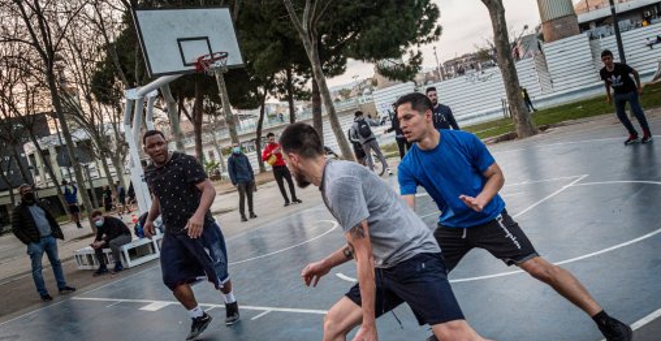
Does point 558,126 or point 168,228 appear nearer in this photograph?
point 168,228

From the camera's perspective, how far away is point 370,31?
27196 mm

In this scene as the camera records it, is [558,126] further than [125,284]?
Yes

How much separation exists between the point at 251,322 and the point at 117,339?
1.81m

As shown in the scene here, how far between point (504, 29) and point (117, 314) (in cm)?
1649

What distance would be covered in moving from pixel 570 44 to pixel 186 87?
2929 centimetres

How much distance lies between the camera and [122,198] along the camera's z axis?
109 ft

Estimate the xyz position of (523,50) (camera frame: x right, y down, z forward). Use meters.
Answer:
(19.04, -11.85, 56.47)

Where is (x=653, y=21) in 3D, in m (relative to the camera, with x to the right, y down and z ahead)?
(25.45, -11.72, 44.91)

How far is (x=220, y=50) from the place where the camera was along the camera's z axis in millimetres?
15562

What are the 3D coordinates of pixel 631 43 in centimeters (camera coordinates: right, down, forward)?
(2292, -965, 4344)

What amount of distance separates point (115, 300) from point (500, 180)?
295 inches

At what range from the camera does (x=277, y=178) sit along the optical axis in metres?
16.9

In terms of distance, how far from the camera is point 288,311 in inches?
250

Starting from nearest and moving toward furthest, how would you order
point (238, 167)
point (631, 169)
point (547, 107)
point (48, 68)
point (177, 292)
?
point (177, 292) → point (631, 169) → point (238, 167) → point (48, 68) → point (547, 107)

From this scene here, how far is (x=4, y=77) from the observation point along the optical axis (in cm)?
2753

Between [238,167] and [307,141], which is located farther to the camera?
[238,167]

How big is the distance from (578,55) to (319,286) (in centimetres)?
4325

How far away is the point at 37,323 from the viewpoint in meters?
8.88

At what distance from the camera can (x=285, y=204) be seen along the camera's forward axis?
55.8 feet

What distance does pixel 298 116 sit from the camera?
66504mm

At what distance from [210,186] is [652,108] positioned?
1756cm

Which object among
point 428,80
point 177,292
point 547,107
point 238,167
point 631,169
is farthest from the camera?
point 428,80
